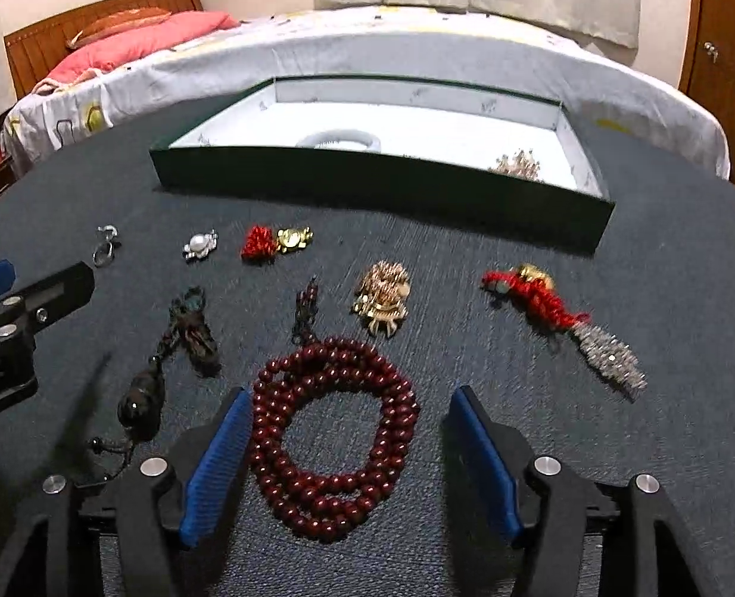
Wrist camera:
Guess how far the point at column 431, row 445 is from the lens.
4.7 in
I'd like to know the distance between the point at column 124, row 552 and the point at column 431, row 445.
4.0 in
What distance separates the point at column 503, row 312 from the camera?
6.3 in
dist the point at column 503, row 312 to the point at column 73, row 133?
44.1 in
